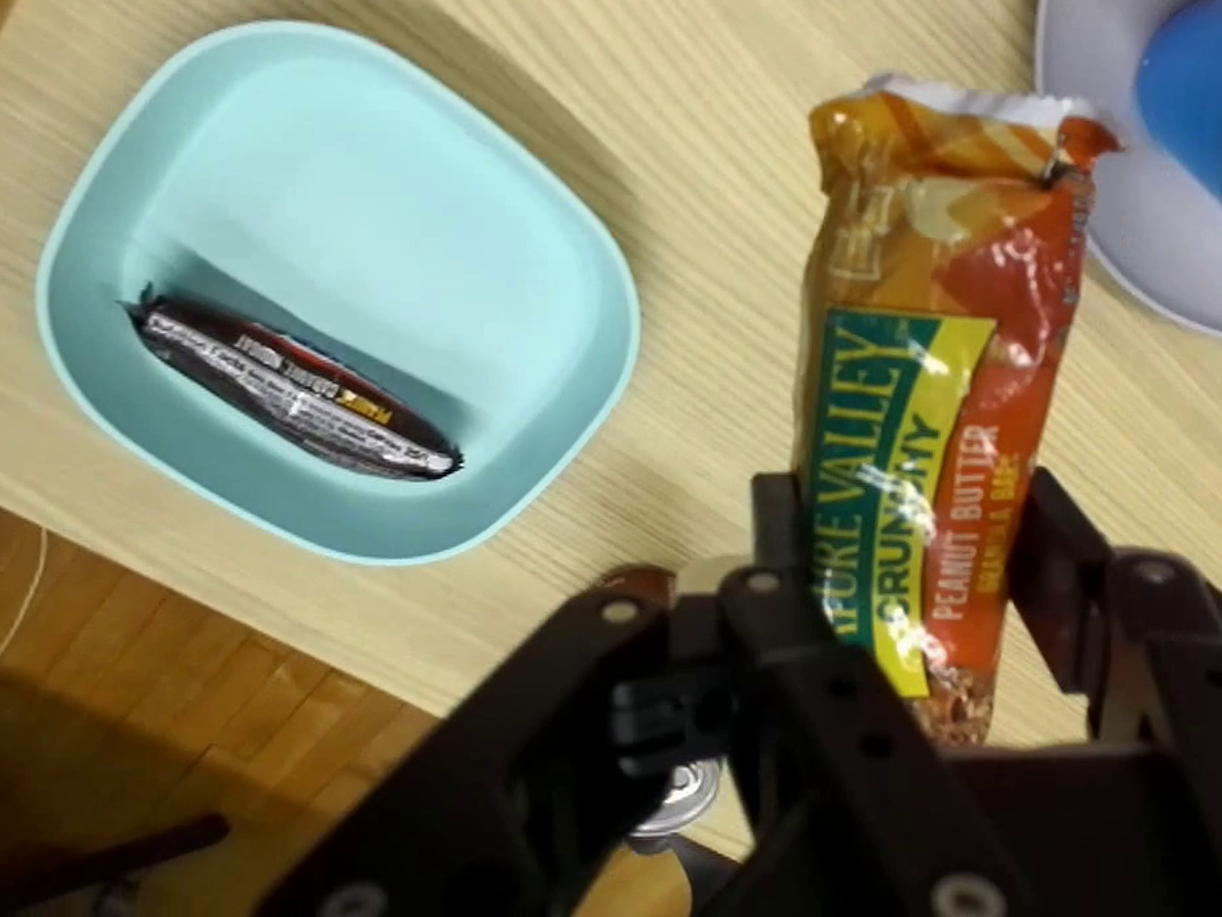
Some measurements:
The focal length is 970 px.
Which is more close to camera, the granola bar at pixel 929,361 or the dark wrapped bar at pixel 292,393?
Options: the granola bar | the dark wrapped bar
the granola bar
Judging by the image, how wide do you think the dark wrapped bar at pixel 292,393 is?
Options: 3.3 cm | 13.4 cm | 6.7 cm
3.3 cm
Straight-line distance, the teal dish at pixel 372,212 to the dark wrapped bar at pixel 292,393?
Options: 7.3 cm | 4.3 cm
7.3 cm
